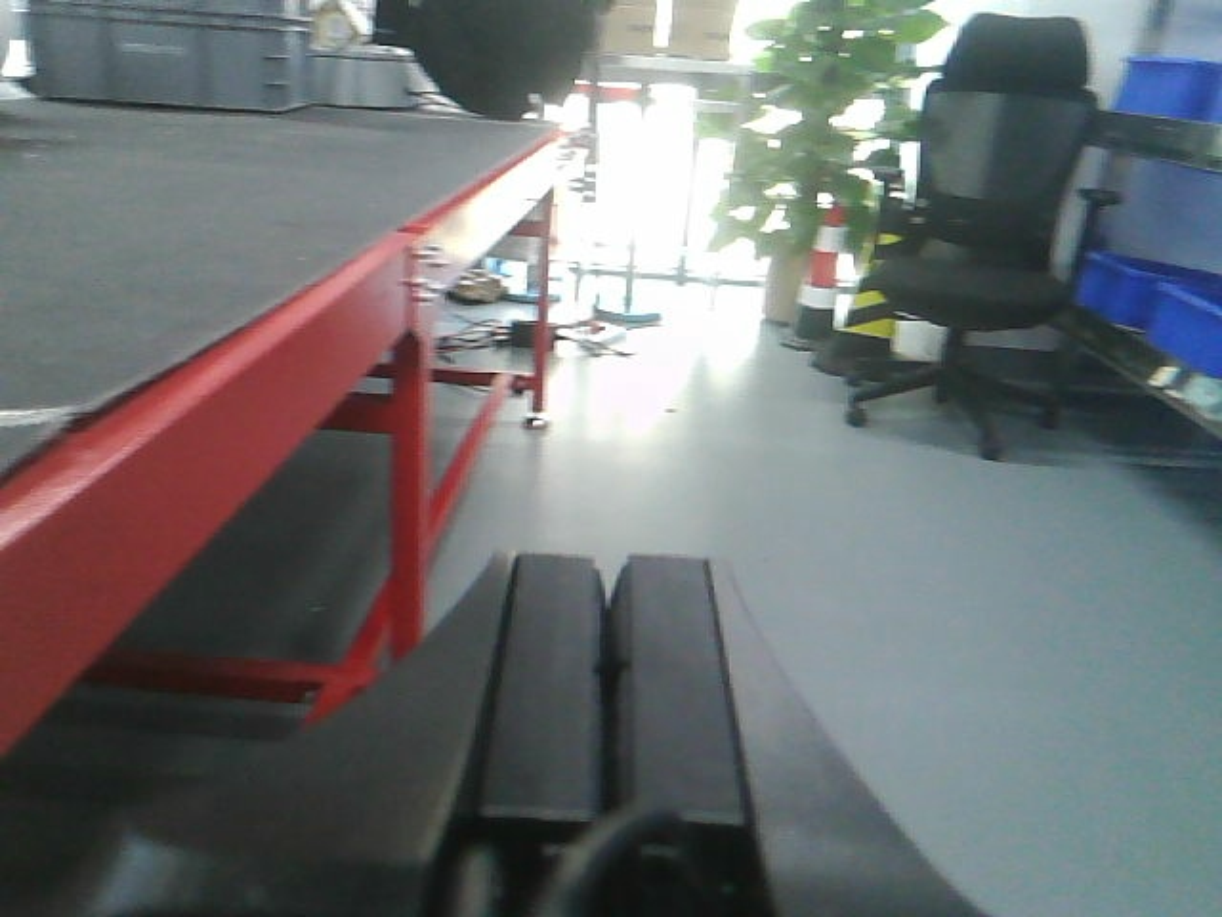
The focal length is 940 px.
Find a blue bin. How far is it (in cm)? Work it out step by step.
Position in the image: (1186, 325)
Opposite edges: (1184, 289), (1184, 362)
Apparent size = 362 - 289 = 73 px
Real size ≈ 17.6 cm
Distance = focal length · real size / apparent size = 940 · 17.6 / 73 = 226.6 cm
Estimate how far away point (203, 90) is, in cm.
204.4
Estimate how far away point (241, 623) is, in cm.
164.9
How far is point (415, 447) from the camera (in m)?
1.160
